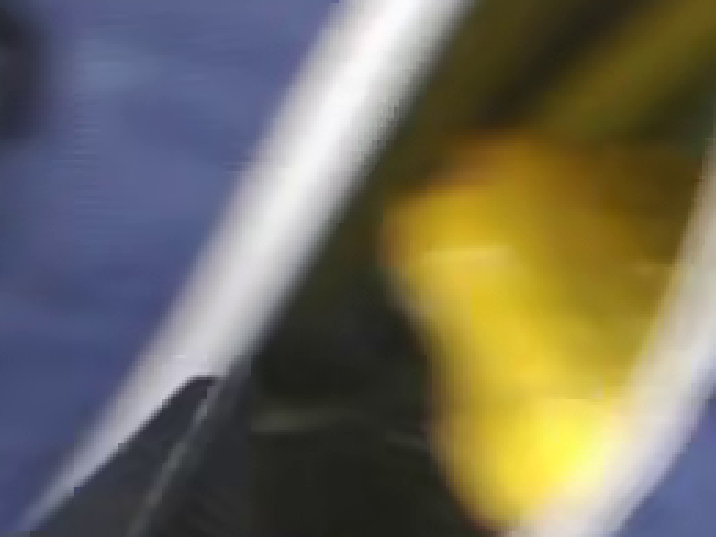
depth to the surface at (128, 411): 8.1 inches
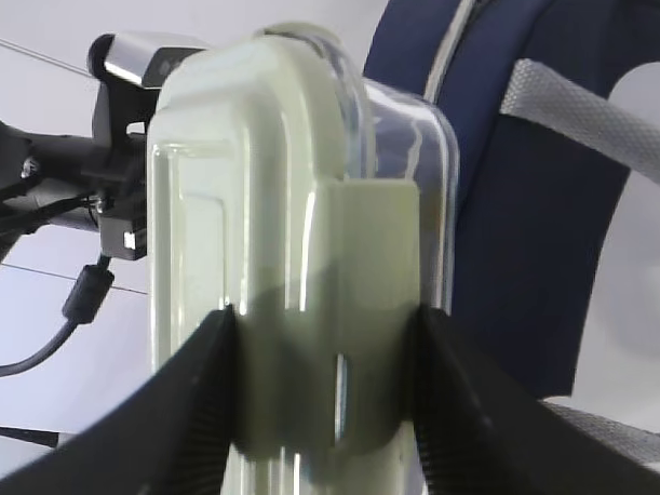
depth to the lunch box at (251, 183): 4.2 inches
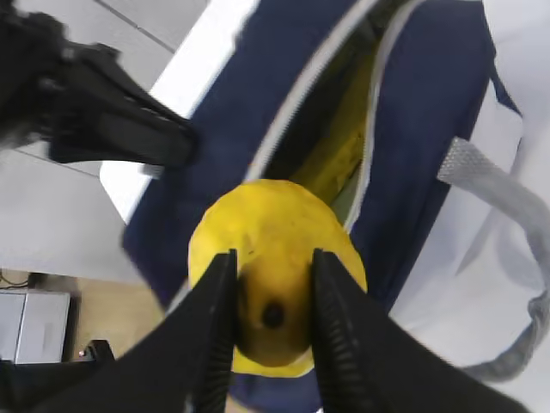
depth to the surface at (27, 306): 64.1 inches
